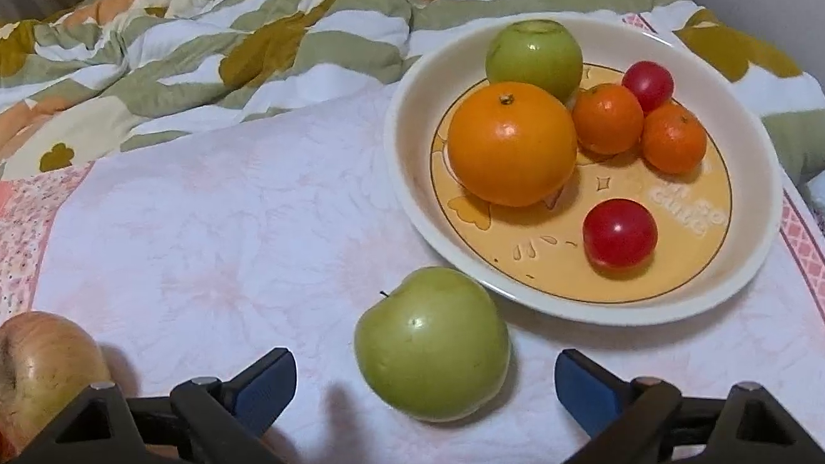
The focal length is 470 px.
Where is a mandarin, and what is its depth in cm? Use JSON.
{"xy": [511, 137], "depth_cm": 18.5}
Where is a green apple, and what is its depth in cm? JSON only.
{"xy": [431, 349], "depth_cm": 14.7}
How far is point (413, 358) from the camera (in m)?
0.15
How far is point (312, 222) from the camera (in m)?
0.23
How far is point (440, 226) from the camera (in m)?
0.20
